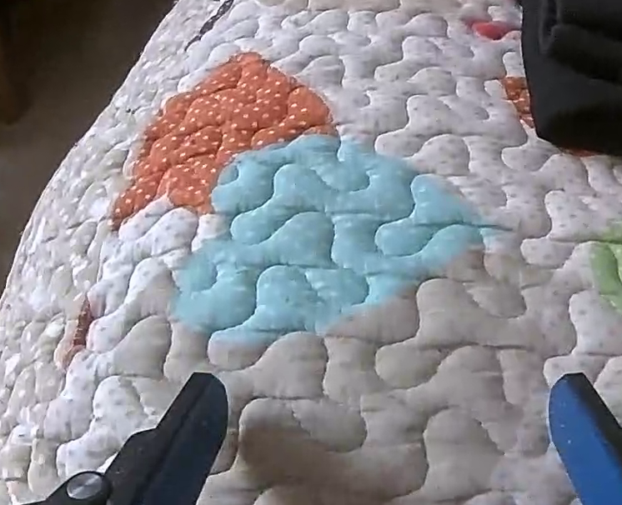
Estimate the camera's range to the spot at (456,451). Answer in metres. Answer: Approximately 0.119 m.
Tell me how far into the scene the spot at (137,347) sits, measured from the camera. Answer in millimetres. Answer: Its depth is about 147 mm.
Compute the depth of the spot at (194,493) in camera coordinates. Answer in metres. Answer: Its depth is about 0.097 m.
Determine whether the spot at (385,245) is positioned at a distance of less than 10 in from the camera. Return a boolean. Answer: True
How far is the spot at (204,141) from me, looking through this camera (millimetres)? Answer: I'd estimate 198 mm.
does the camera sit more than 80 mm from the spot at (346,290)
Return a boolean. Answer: True
